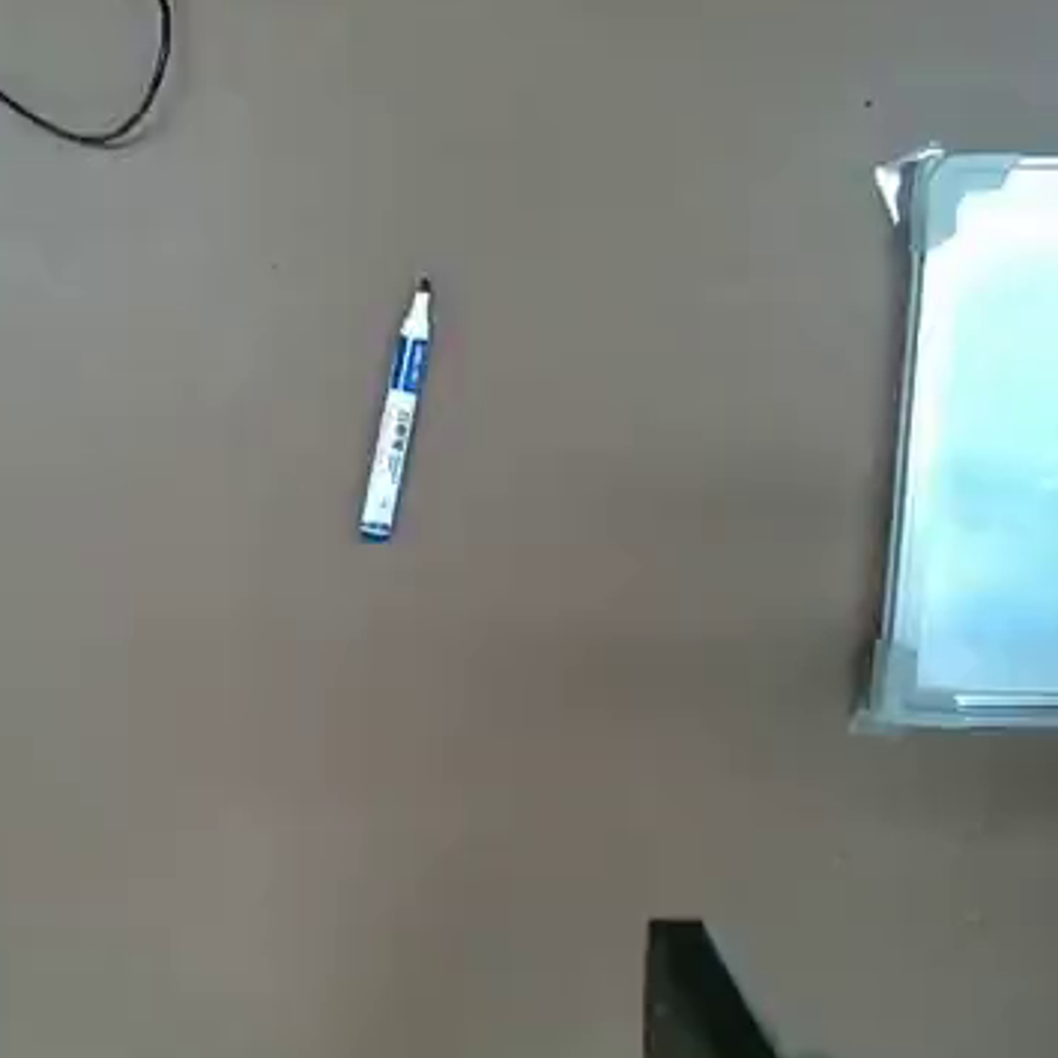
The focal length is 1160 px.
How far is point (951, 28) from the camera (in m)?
0.571
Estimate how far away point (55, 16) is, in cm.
57.8
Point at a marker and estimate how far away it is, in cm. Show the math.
Location: (410, 351)
Edges: (373, 540), (427, 283)
Span in pixels = sqrt((427 - 373)^2 + (540 - 283)^2) = 263 px
Physical span: about 13.6 cm
Distance from the camera = focal length * physical span / span in pixels = 1160 * 13.6 / 263 = 60.0 cm
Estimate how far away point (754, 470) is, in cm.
61.3
